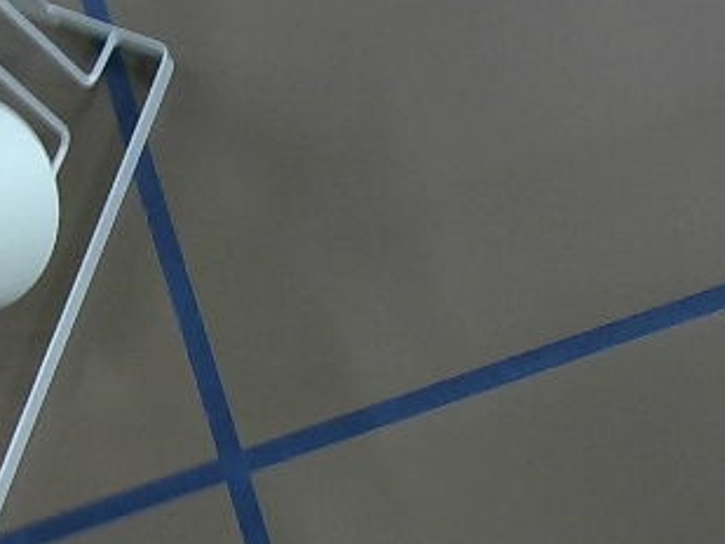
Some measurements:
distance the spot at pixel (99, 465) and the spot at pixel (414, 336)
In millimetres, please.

140 mm.

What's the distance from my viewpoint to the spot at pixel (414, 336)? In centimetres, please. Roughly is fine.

45 cm.

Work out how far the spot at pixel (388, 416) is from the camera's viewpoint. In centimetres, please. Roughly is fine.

45 cm.

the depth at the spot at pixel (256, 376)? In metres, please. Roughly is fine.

0.45 m.

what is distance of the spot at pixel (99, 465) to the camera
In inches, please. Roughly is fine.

18 in.

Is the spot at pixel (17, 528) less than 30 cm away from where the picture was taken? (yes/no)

No.

